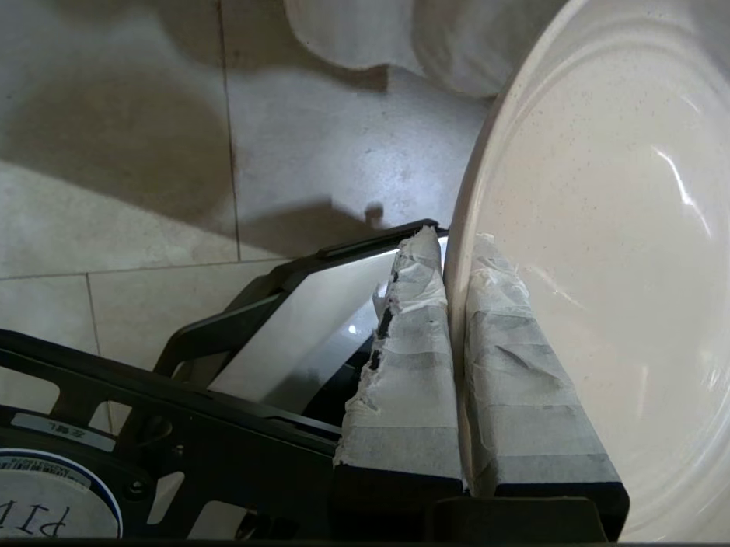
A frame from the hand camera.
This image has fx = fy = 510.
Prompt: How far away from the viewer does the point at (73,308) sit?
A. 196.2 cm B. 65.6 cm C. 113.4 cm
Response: B

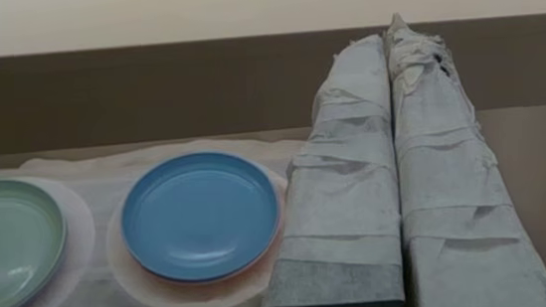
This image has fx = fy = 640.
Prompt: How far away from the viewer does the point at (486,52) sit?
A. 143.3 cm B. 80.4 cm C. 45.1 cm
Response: C

